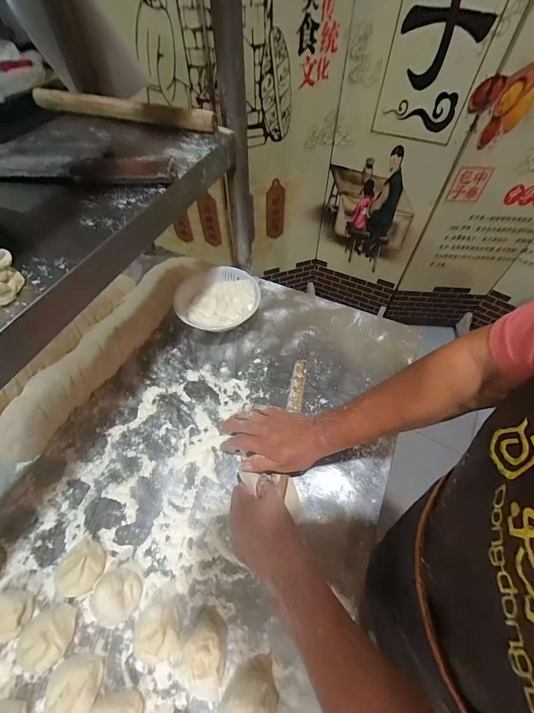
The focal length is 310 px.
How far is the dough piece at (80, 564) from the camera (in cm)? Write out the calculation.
Endpoints: (98, 542), (63, 597)
Physical span ≈ 8.3 cm
Span in the image = √((98 - 63)² + (597 - 542)²) = 65 px
Depth = focal length · physical span / span in the image = 310 · 8.3 / 65 = 39.6 cm
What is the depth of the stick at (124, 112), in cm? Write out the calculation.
Endpoints: (33, 96), (217, 123)
Physical span ≈ 25.3 cm
Span in the image = √((217 - 33)² + (123 - 96)²) = 186 px
Depth = focal length · physical span / span in the image = 310 · 25.3 / 186 = 42.2 cm
